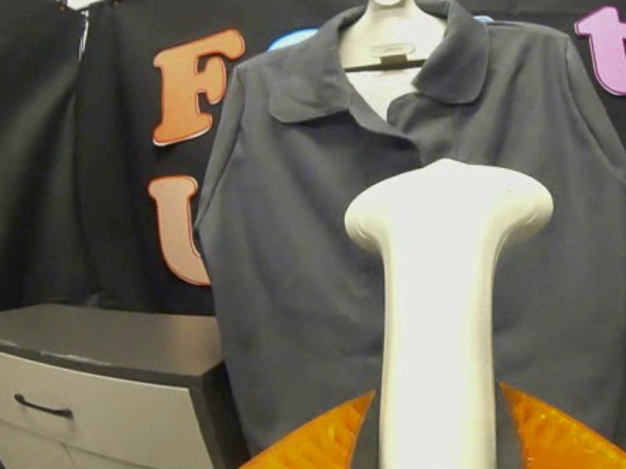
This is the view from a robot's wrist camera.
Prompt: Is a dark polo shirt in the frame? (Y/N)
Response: Y

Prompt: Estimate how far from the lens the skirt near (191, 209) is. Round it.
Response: no skirt in view

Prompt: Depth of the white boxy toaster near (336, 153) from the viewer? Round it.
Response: not in the image

